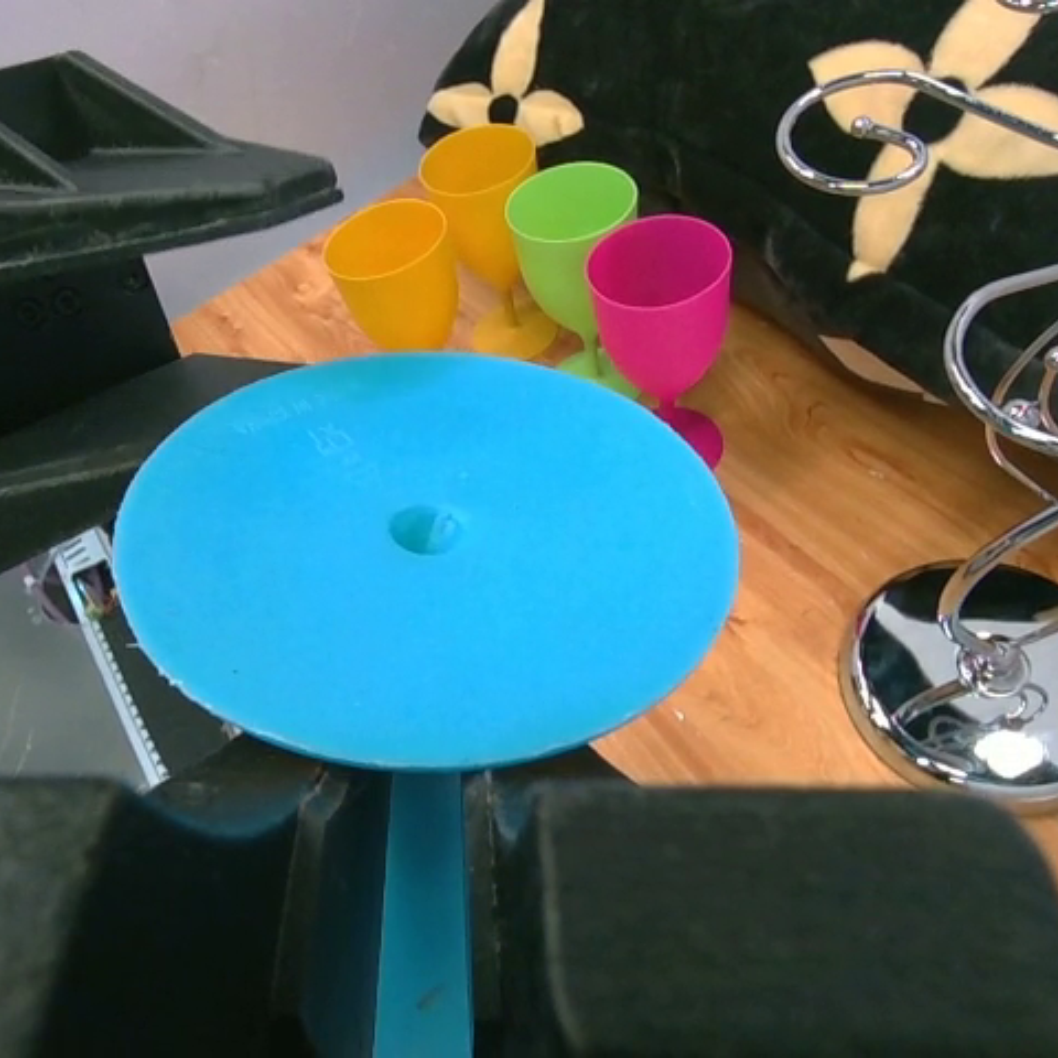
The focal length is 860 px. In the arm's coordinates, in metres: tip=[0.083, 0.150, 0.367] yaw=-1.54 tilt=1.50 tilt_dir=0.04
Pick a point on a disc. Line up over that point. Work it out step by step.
Disc: pixel (417, 560)
Where the gripper would land: (430, 636)
Gap right in the picture ≈ 0.010 m
Gap up in the picture ≈ -0.017 m, ignoring height (the point only appears above the landing spot because of the viewpoint)
Picture right, in the arm's axes = (cos(yaw), sin(yaw)) = (cos(-1.54), sin(-1.54)) = (0.031, -1.000)
Picture up, in the arm's axes = (-sin(yaw), cos(yaw)) = (1.000, 0.031)
Move = gap right × picture right + gap up × picture up = 0.010 × (0.031, -1.000) + (-0.017) × (1.000, 0.031) = (-0.017, -0.011) m
Goal = tip + move = (0.083, 0.150) + (-0.017, -0.011) = (0.066, 0.139) m
Length of the move = √((-0.017)² + (-0.011)²) = 0.02025 m
Lined up before moving (within 0.02 m)? 0.02025 ≥ 0.02, so no
